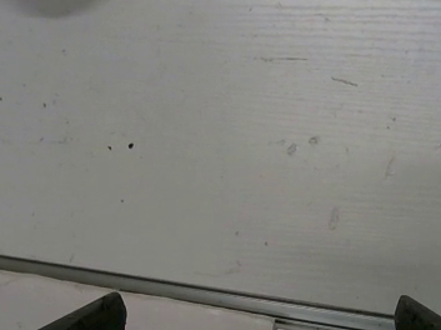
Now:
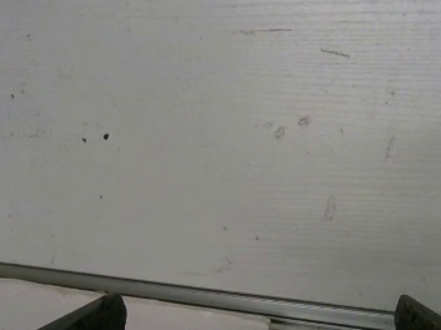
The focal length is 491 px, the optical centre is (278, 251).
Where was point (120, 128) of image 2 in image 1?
[144, 138]
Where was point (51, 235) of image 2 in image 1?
[72, 234]
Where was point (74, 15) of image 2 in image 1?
[108, 35]
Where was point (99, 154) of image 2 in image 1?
[123, 161]
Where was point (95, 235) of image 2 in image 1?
[114, 236]
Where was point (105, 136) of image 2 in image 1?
[130, 146]
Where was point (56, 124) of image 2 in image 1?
[85, 132]
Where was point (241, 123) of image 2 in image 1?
[257, 139]
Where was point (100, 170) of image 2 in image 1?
[123, 176]
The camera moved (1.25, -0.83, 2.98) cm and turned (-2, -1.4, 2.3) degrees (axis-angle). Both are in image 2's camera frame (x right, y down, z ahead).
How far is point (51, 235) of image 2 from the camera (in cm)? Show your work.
Match in image 1: (72, 234)
Lens distortion: small
With the camera's turn undone = (72, 234) rotated by (2, 1.4, -2.3) degrees = (85, 225)
Disparity in x = 85 − 51 = 34 px
Pixels from centre = 85 − 278 = -193 px
Depth = (focal length × move right − pixels from centre × move ahead) ÷ disparity = (491 × 1.25 − (-193) × 2.98) ÷ 34 = (613.75 − (-575.14)) ÷ 34 = 1188.89 ÷ 34 = 35.0 cm
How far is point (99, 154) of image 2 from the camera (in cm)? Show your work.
Match in image 1: (123, 161)
Lens distortion: small
With the camera's turn undone = (123, 161) rotated by (2, 1.4, -2.3) degrees = (131, 150)
Disparity in x = 131 − 99 = 32 px
Pixels from centre = 131 − 278 = -147 px
Depth = (focal length × move right − pixels from centre × move ahead) ÷ disparity = (491 × 1.25 − (-147) × 2.98) ÷ 32 = (613.75 − (-438.06)) ÷ 32 = 1051.81 ÷ 32 = 32.9 cm
